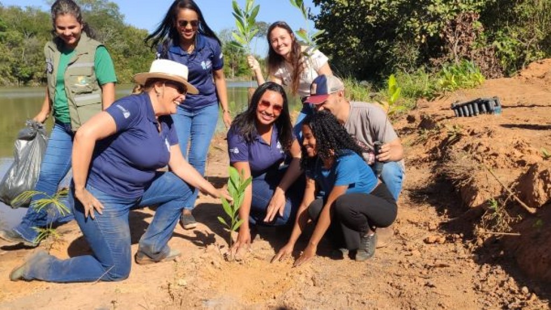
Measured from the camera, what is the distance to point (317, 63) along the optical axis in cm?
383

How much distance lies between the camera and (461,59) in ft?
35.3

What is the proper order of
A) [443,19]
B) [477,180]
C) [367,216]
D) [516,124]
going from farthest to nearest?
[443,19] → [516,124] → [477,180] → [367,216]

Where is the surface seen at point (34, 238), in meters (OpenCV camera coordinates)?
(-1.69, 0.59, 3.40)

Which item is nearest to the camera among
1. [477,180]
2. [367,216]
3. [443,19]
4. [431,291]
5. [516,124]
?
[431,291]

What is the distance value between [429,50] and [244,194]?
9810 mm

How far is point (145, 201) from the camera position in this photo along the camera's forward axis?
3113 mm

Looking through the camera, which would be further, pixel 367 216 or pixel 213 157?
pixel 213 157

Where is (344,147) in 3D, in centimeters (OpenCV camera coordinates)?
(43, -4, 299)

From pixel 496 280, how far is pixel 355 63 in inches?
465

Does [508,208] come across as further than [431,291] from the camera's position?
Yes

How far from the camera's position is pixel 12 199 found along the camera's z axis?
3566mm

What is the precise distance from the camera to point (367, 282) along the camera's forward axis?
9.16 ft

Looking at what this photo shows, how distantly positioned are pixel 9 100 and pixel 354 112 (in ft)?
62.3

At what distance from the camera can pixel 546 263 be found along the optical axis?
2.44m

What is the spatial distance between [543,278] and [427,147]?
331cm

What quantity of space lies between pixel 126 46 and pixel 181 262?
184 ft

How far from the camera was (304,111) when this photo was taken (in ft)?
12.6

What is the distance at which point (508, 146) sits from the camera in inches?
160

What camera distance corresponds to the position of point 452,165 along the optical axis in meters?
4.08

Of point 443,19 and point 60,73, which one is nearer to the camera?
point 60,73

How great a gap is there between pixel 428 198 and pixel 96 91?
277 cm

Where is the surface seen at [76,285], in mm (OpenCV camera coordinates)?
(-1197, 783, 2910)
